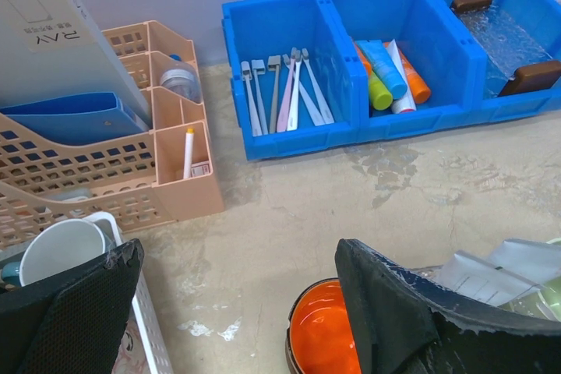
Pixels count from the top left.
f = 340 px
> How far in front of the tool tip does the white rack at (x=142, y=319) sit along the tool axis, ignoring sideways offset?
Roughly 3.7 cm.
> hmm, the white rack at (x=142, y=319)... left of my hand or right?
Left.
> Does the TCP fall short of the orange mug at (x=322, y=331) after 1.9 cm along its heading?
Yes.
> Does the orange mug at (x=322, y=331) lie left or right of the jaws?
Right.
